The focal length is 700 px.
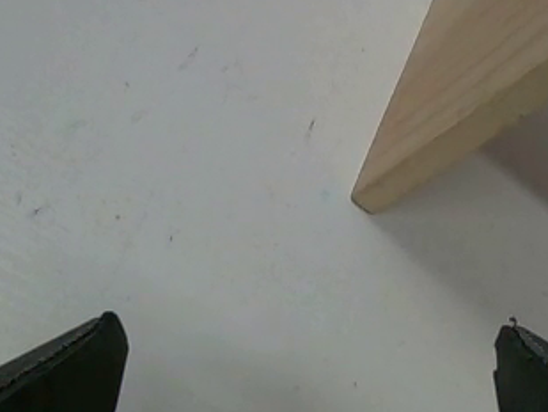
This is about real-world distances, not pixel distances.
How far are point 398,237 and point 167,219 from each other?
116 mm

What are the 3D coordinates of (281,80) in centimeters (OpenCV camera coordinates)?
(0.4, -5.9, 33.9)

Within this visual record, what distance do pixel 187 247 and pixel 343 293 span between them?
7.4cm

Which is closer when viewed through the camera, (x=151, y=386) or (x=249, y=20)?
(x=151, y=386)

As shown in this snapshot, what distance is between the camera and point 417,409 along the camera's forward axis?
0.302 meters

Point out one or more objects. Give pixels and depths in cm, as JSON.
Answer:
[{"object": "white table", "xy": [125, 91], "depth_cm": 29.6}]

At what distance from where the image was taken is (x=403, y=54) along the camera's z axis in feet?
1.277

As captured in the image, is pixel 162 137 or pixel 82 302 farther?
pixel 162 137

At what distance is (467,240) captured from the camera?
0.357m

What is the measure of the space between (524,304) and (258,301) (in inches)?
6.25

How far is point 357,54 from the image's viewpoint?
0.371 meters

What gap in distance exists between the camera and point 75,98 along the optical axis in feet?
0.932

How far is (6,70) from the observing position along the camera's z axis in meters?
0.275

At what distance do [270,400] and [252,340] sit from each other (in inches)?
0.98

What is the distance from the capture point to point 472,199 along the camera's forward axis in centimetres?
37.1

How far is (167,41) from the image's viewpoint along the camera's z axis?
0.316m

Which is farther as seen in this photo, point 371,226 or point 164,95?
point 371,226

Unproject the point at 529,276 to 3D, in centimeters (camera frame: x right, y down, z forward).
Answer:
(14.0, 3.8, 36.9)
